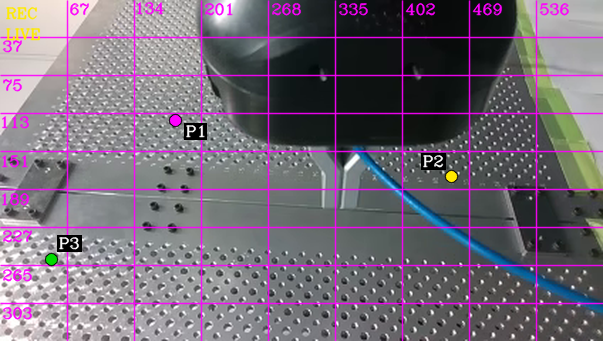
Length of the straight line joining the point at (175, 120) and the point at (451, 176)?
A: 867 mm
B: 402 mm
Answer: B: 402 mm
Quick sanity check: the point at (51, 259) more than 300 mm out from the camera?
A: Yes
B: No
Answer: A: Yes
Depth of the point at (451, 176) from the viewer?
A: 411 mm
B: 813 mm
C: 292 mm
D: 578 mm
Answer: D: 578 mm
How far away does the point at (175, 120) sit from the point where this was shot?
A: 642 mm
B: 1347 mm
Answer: A: 642 mm
